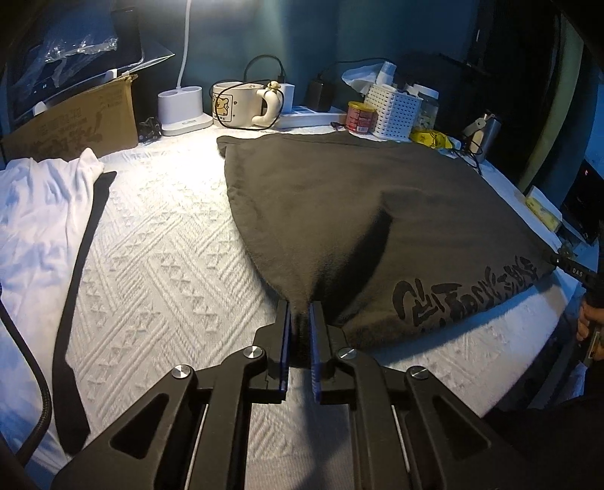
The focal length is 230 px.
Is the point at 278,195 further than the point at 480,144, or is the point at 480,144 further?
the point at 480,144

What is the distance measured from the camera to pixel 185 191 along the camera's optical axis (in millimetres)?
227

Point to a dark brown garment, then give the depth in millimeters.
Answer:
(359, 211), 198 millimeters

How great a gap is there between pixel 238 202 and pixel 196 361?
13.8 centimetres

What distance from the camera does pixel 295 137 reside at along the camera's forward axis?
1.013ft

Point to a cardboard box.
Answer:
(76, 117)

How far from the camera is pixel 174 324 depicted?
0.134 meters

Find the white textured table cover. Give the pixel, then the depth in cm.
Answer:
(159, 264), 16.2 cm

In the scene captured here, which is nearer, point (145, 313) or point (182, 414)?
point (182, 414)

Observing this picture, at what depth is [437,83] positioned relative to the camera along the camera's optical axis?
496mm

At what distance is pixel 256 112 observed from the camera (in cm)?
36.7

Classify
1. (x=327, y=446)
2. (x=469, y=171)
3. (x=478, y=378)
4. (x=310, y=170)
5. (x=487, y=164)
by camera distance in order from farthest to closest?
(x=487, y=164) > (x=469, y=171) > (x=310, y=170) > (x=478, y=378) > (x=327, y=446)

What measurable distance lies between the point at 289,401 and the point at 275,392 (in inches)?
2.73

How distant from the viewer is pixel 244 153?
0.846 feet

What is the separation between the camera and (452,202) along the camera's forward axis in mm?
263

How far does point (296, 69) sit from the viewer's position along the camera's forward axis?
35.5 cm

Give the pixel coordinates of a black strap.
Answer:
(76, 287)

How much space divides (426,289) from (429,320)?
0.028 metres

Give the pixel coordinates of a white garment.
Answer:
(34,211)

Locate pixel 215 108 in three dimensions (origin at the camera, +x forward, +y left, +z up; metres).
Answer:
(0.329, 0.147, 0.242)

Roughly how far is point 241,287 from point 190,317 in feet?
0.144

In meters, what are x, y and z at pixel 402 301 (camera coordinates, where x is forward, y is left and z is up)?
(0.154, -0.074, -0.038)
